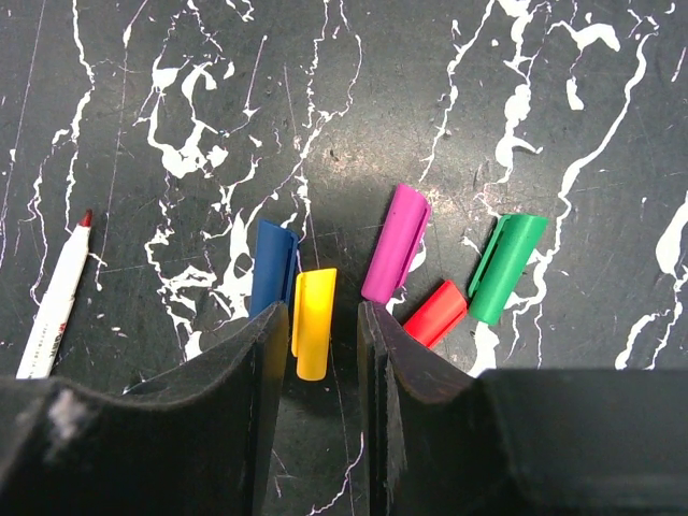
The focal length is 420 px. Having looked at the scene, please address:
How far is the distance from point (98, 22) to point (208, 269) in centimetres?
9.7

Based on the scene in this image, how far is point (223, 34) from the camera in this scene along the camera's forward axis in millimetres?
150

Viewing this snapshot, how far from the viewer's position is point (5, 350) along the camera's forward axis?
169 millimetres

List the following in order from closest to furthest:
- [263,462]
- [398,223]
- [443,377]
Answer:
[443,377]
[263,462]
[398,223]

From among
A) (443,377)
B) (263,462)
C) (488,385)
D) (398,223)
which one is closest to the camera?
(488,385)

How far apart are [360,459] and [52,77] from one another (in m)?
0.187

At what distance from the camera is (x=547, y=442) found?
0.101ft

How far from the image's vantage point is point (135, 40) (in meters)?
0.151

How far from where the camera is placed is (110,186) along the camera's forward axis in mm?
159

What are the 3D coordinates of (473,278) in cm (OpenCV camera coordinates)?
(4.7, 0.6, 15.4)

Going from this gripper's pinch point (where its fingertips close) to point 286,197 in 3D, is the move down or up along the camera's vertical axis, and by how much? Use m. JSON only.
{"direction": "up", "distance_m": 0.041}

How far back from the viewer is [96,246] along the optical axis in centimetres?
16.2

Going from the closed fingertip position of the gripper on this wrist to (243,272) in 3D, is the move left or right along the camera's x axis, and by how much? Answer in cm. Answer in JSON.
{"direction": "left", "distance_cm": 3.0}

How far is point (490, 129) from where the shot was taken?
0.150 metres

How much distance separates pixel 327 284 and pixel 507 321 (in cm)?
7.0

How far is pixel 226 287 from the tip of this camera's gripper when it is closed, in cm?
4.0

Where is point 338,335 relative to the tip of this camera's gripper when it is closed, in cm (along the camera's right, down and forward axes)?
(0.6, 1.2, 1.3)

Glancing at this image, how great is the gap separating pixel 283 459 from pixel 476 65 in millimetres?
167

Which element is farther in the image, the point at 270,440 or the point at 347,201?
the point at 347,201

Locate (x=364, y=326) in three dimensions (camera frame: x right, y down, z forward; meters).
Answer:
(0.006, 0.018, 0.119)

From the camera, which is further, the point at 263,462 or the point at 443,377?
the point at 263,462

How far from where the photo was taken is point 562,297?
157 millimetres

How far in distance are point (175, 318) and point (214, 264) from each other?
0.027 meters

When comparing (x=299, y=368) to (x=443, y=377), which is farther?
(x=299, y=368)

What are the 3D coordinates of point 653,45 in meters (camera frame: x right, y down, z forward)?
(0.106, -0.074, 0.144)

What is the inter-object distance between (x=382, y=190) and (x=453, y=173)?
0.026m

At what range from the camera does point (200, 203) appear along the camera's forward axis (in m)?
0.158
